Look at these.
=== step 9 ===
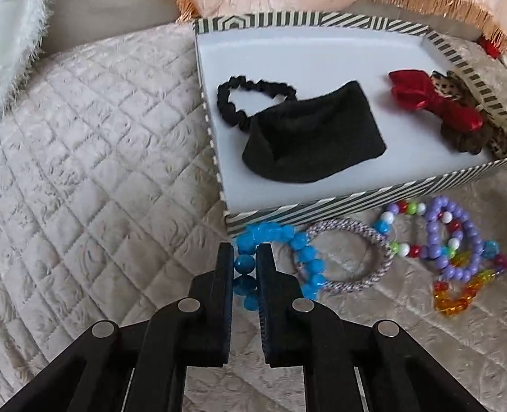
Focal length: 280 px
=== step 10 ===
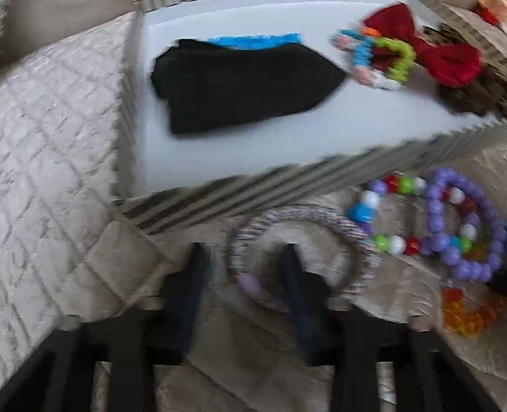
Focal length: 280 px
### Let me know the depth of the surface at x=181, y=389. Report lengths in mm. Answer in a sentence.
Measured from the camera, the surface at x=181, y=389 is 97 mm away.

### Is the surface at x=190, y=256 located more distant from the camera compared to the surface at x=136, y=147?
no

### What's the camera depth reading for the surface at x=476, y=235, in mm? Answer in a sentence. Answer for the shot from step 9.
The range from the camera to the surface at x=476, y=235 is 171 mm.

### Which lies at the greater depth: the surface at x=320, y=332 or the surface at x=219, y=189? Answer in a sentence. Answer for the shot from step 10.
Comparing how far the surface at x=320, y=332 and the surface at x=219, y=189 are from the camera, the farther is the surface at x=219, y=189.

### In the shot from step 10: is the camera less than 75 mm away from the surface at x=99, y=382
no

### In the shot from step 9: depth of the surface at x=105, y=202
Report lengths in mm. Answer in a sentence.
The distance between the lens and the surface at x=105, y=202 is 191 mm.

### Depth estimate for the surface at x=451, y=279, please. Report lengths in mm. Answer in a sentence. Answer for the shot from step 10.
The z-distance from the camera to the surface at x=451, y=279 is 113 mm.

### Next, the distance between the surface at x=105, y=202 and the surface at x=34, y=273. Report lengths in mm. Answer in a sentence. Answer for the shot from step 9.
The 3D distance between the surface at x=105, y=202 and the surface at x=34, y=273 comes to 85 mm.

